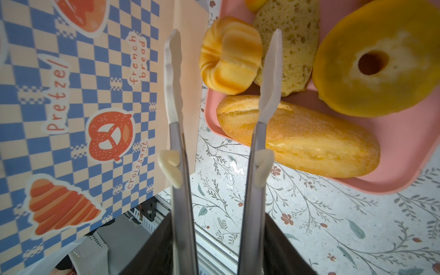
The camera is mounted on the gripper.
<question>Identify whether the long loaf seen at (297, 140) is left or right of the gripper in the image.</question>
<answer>right</answer>
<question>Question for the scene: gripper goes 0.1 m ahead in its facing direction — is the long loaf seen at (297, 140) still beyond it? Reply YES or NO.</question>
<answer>NO</answer>
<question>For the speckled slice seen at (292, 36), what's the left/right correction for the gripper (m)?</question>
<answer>0.09 m to the right</answer>
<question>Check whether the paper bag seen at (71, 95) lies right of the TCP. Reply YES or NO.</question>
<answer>NO</answer>
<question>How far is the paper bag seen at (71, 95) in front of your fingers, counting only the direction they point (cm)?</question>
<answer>~7 cm</answer>
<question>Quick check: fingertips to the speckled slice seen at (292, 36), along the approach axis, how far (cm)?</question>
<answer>~15 cm</answer>
